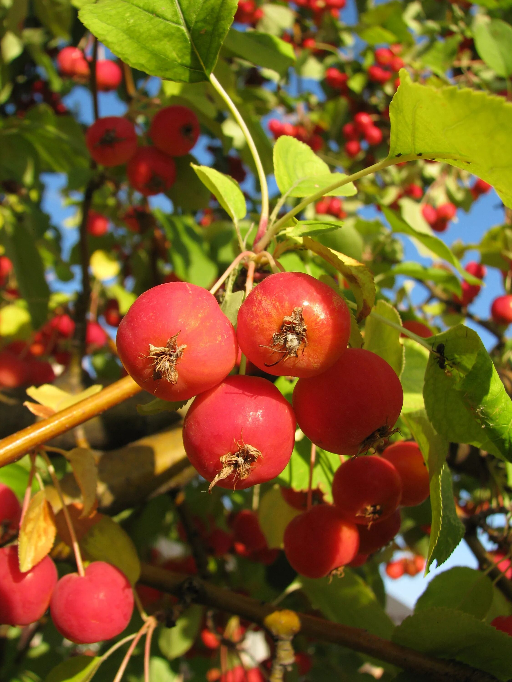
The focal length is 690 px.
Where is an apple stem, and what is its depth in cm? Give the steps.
Location: (65, 515)
Edge pixels: (42, 449), (83, 575)
Span in the image = √((83 - 42)² + (575 - 449)²) = 133 px
True span ≈ 3.6 cm
Depth = focal length · true span / span in the image = 690 · 3.6 / 133 = 18.7 cm
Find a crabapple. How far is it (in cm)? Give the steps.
Location: (176, 342)
Edge pixels: (128, 310), (228, 373)
Span in the image = √((228 - 128)² + (373 - 310)²) = 118 px
True span ≈ 2.4 cm
Depth = focal length · true span / span in the image = 690 · 2.4 / 118 = 14.0 cm
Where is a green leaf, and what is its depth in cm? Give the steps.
Location: (439, 488)
Edge pixels: (424, 410), (447, 558)
Span in the image = √((447 - 424)² + (558 - 410)²) = 150 px
True span ≈ 3.4 cm
Depth = focal length · true span / span in the image = 690 · 3.4 / 150 = 15.6 cm
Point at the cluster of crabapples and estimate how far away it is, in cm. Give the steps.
Location: (261, 414)
Edge pixels: (152, 288), (398, 517)
Span in the image = √((398 - 152)² + (517 - 288)²) = 336 px
True span ≈ 6.9 cm
Depth = focal length · true span / span in the image = 690 · 6.9 / 336 = 14.2 cm
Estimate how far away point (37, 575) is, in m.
0.19
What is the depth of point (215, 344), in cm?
14.0
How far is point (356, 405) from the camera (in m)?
0.14
